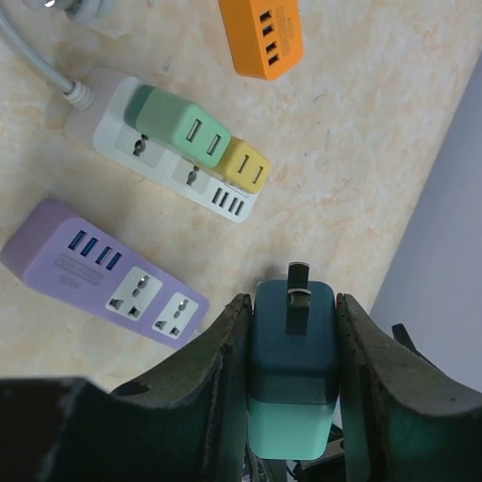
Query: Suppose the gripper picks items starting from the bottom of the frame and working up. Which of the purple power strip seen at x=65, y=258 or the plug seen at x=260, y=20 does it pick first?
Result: the purple power strip
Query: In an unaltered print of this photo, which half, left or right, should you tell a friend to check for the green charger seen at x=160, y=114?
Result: left
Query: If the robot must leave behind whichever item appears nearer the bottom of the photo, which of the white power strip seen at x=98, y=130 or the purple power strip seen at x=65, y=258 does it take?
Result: the white power strip
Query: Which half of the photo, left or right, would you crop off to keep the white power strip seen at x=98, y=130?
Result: right
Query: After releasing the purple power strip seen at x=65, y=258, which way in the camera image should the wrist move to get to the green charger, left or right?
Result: right
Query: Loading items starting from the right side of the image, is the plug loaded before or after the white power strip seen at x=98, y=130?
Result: before
